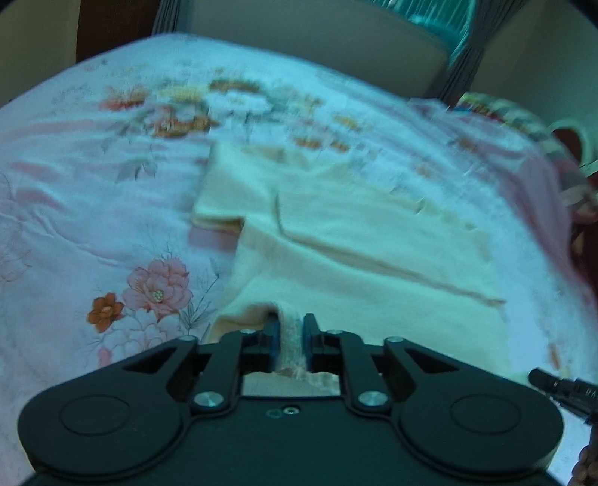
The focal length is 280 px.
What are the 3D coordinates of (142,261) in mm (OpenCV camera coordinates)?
(-132, 8, 223)

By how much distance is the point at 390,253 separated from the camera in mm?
317

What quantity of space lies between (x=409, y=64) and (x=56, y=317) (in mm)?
2066

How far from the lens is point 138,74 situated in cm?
48.9

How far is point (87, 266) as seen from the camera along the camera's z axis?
0.20 m

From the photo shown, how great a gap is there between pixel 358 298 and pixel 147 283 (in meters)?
0.20

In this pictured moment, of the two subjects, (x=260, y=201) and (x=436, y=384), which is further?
(x=260, y=201)

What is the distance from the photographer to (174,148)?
1.113 ft

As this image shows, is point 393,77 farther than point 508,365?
Yes

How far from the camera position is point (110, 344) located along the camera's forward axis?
0.17 meters

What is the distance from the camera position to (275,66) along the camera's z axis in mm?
787

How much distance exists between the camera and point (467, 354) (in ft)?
0.85

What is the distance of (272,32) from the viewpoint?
1.37m

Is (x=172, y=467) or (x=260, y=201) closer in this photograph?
(x=172, y=467)

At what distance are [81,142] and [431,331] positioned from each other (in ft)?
1.72

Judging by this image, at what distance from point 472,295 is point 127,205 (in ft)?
1.47

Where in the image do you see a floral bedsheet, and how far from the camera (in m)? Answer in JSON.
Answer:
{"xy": [74, 208], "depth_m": 0.233}

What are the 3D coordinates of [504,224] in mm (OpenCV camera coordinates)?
(526, -70, 539)
